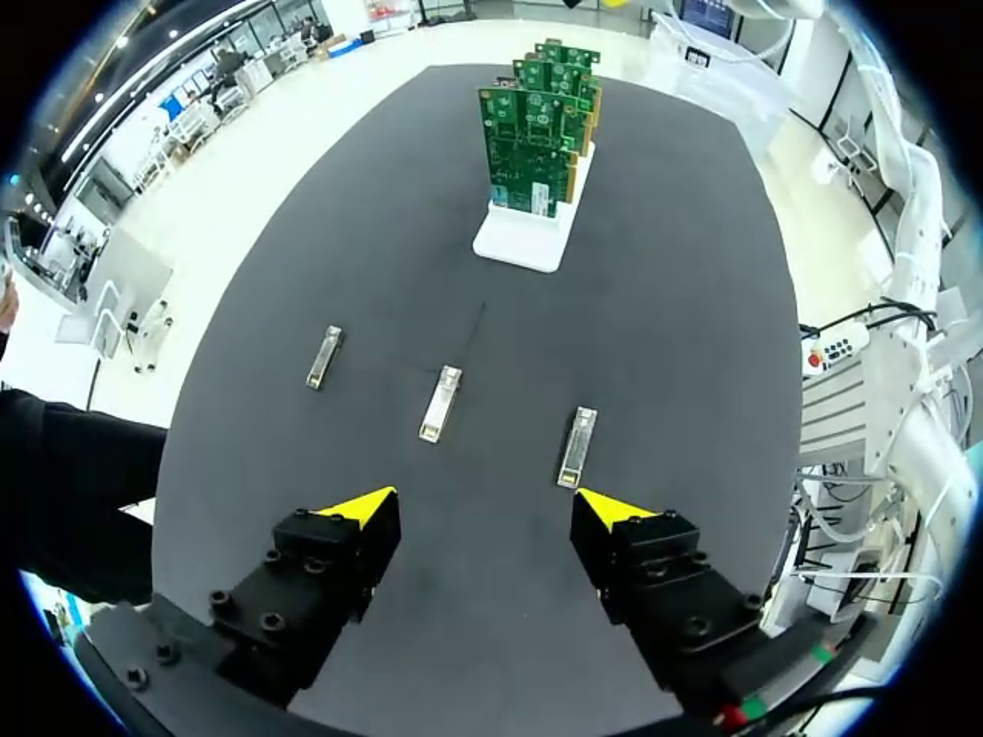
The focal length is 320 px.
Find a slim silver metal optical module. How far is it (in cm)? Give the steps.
Location: (578, 441)
Opposite edges: (566, 487), (587, 408)
Size in pixels = sqrt((587 - 566)^2 + (487 - 408)^2) = 82 px
True size ≈ 5.9 cm
Depth = focal length * true size / size in pixels = 320 * 5.9 / 82 = 23.0 cm
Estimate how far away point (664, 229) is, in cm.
28.3
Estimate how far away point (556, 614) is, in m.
0.185
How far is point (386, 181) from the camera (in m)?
0.333
